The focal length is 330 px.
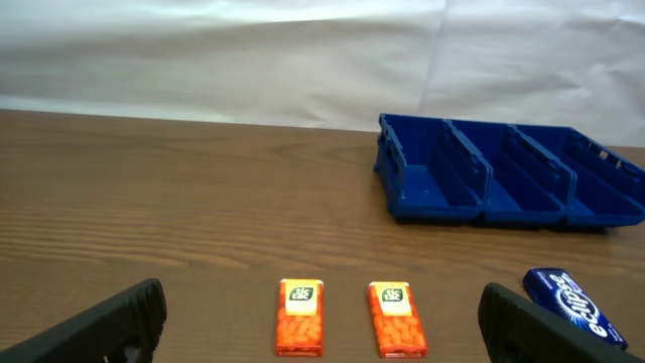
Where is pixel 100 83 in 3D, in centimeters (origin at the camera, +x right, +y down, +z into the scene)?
(-38.5, -17.7, 57.9)

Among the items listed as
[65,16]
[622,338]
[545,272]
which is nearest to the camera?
[622,338]

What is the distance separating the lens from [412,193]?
1.499ft

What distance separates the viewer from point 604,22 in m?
0.530

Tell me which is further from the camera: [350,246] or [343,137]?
[343,137]

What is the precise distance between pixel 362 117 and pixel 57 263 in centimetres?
49.3

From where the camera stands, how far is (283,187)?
44.9 cm

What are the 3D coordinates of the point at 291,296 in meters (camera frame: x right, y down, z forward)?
(-0.020, 0.098, 0.280)

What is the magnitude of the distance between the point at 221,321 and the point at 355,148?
1.214 feet

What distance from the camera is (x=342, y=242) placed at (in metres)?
0.364

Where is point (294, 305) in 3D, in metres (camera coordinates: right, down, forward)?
(-0.017, 0.103, 0.274)

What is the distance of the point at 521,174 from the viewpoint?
17.43 inches

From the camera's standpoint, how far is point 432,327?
0.282 m

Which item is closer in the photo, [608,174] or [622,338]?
[622,338]

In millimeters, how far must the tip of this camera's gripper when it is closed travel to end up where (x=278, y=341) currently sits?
178

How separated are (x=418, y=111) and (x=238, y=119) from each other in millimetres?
337

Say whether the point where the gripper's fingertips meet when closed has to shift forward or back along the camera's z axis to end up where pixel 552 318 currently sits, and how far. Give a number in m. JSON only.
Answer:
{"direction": "back", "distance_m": 0.025}

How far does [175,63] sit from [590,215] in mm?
643

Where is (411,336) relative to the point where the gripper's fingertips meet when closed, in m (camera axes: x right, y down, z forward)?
(0.076, 0.087, 0.163)

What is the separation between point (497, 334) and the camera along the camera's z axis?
81 mm

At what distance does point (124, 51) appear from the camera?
0.550m

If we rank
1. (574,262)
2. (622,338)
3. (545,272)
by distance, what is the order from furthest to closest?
1. (574,262)
2. (545,272)
3. (622,338)

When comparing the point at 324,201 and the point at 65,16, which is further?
the point at 65,16

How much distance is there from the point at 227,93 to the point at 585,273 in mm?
571

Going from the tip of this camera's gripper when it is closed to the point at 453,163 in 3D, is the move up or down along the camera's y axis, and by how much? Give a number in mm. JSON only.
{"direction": "up", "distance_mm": 60}

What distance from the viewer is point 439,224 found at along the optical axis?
40.2 cm

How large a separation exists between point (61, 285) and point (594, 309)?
0.467m
